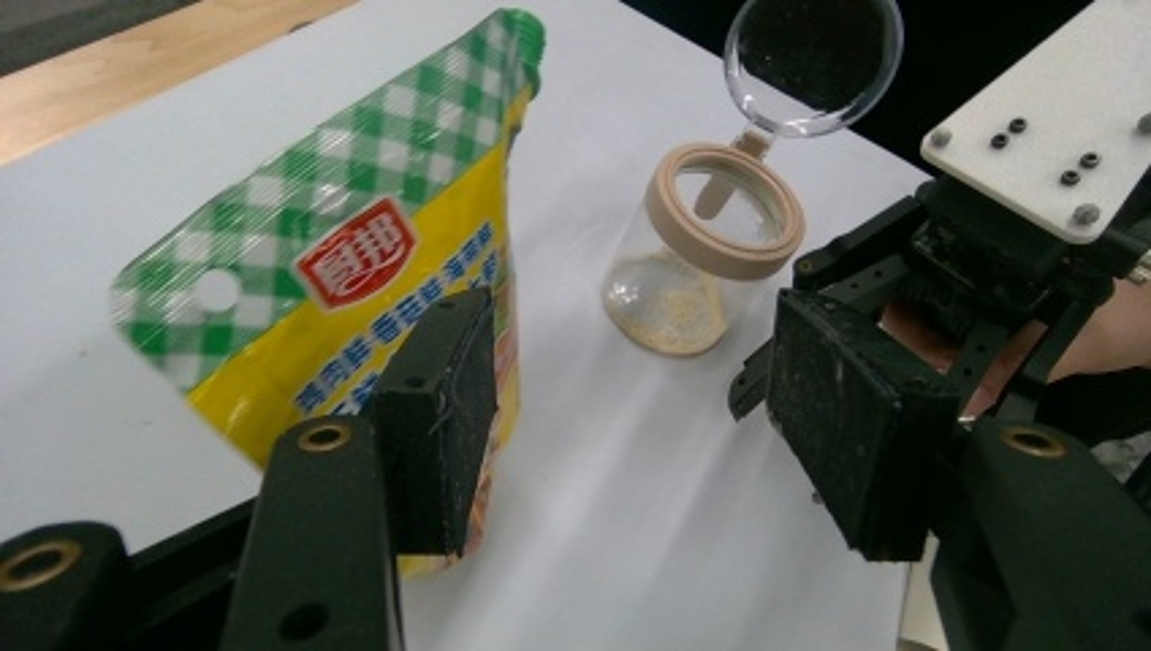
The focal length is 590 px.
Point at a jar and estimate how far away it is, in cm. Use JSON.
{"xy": [696, 267], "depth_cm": 28.1}
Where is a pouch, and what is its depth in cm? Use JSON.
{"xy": [354, 256], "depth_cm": 11.7}
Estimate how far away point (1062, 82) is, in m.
0.180
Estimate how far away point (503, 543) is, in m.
0.263
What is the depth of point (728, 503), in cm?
30.3
